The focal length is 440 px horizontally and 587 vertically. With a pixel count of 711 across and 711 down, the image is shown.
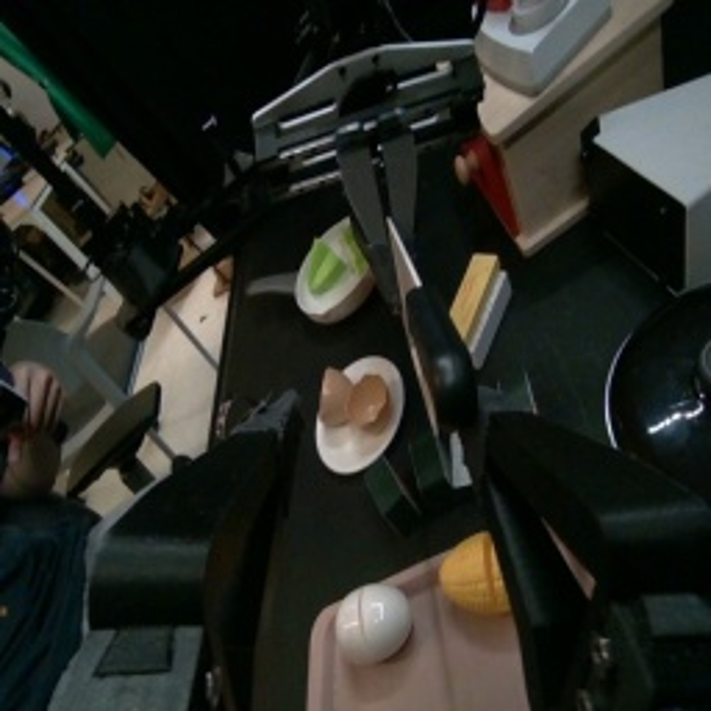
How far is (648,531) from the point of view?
7.3 cm

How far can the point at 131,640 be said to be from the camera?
0.234ft

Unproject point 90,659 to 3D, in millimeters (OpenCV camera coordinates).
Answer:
(-43, 37, 70)

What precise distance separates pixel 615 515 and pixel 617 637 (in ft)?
0.050

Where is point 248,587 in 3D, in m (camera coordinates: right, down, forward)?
(-0.027, 0.044, 0.108)

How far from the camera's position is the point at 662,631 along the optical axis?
0.228ft

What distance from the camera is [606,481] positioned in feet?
0.274

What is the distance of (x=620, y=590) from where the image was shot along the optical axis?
73 mm

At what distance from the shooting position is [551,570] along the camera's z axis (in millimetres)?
108

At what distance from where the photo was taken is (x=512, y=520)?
0.116 meters

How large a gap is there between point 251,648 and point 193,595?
38 millimetres

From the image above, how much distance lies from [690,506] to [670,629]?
0.054 feet

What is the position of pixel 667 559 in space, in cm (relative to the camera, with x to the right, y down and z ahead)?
(5.2, 2.6, 7.2)

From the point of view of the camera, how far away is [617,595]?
73mm

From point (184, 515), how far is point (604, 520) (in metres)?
0.075

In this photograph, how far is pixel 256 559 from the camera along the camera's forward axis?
0.113 metres

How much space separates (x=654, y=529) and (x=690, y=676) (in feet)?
0.053
